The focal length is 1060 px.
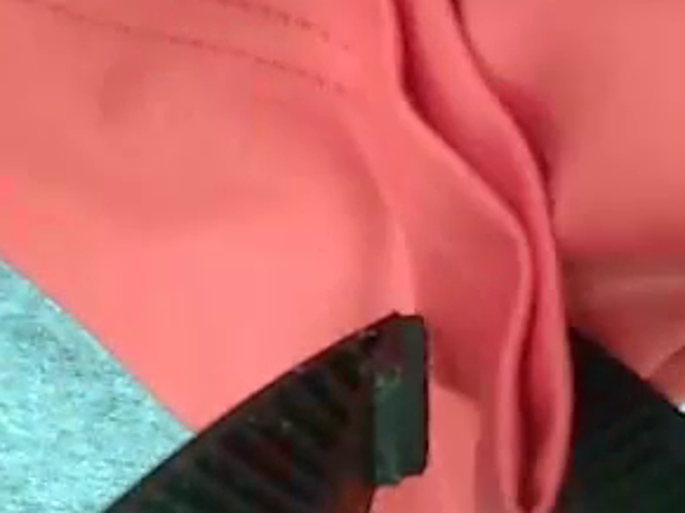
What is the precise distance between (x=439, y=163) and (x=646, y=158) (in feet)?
0.075

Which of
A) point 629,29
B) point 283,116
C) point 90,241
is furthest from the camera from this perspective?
point 90,241

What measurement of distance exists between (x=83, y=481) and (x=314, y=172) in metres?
0.101

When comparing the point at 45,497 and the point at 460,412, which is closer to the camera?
the point at 460,412

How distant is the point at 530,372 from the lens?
11.7cm

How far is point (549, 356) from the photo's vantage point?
0.115 m

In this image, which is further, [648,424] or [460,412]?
[460,412]

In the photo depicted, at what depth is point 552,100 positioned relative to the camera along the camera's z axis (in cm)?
11.2

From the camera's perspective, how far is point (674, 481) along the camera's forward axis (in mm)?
99

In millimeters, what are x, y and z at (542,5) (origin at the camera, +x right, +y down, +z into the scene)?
(20, -26, 106)

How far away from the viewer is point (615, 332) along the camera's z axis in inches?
5.21

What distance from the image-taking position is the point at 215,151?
0.431ft

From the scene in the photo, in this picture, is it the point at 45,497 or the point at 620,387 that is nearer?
the point at 620,387

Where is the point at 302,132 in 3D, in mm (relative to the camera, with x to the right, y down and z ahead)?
(-5, -15, 126)

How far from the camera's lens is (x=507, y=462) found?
113 millimetres

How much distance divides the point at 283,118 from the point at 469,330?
3.4cm

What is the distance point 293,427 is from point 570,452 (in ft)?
0.093

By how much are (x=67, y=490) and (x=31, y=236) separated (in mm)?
78

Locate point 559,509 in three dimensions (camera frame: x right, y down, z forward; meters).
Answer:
(0.021, 0.025, 0.103)

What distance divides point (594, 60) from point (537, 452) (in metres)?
0.042

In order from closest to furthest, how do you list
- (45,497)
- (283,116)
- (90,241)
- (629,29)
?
(629,29) → (283,116) → (90,241) → (45,497)

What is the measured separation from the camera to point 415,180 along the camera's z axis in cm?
12.3

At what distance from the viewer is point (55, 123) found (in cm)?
13.3
